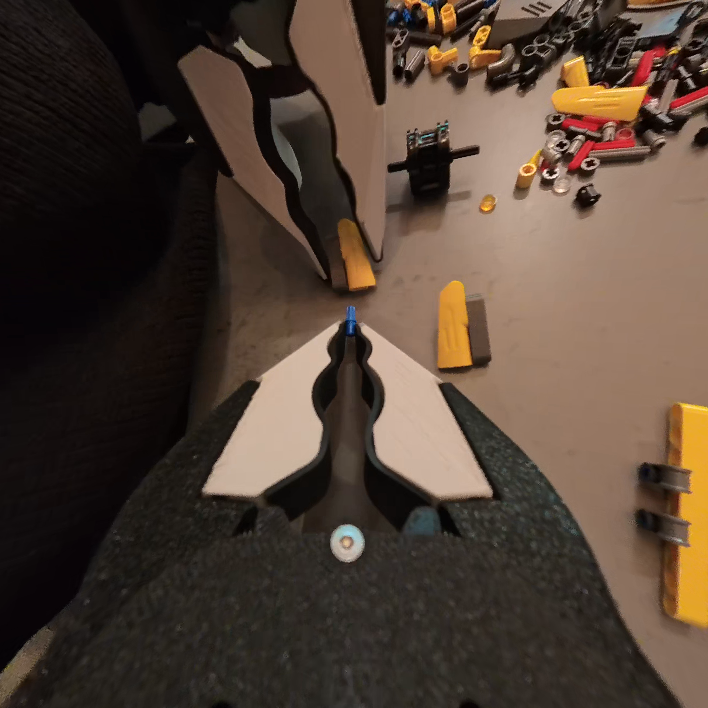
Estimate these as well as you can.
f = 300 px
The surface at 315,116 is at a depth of twenty-one centimetres.
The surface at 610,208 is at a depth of fourteen centimetres.
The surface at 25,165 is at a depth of eleven centimetres.
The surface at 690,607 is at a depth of nine centimetres.
